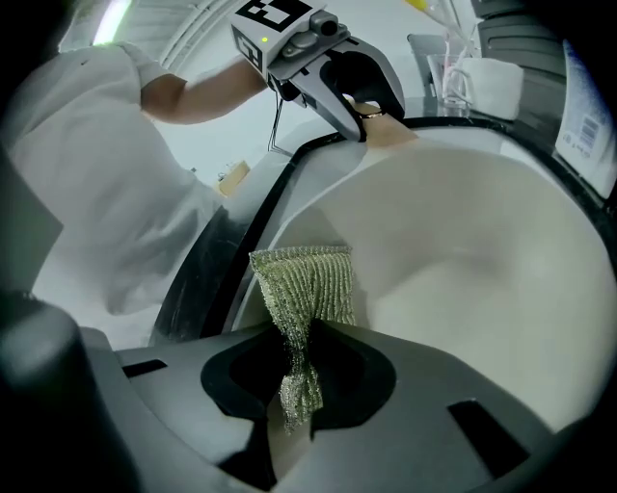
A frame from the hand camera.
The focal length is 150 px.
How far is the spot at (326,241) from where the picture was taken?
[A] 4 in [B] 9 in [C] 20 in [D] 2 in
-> A
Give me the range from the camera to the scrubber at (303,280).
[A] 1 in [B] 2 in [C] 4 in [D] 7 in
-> C
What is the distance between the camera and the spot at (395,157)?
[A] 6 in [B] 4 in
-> B
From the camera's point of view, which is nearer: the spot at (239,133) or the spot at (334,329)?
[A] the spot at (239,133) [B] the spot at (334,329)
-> B
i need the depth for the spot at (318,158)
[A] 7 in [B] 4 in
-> A
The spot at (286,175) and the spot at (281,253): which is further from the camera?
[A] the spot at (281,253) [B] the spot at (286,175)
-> B
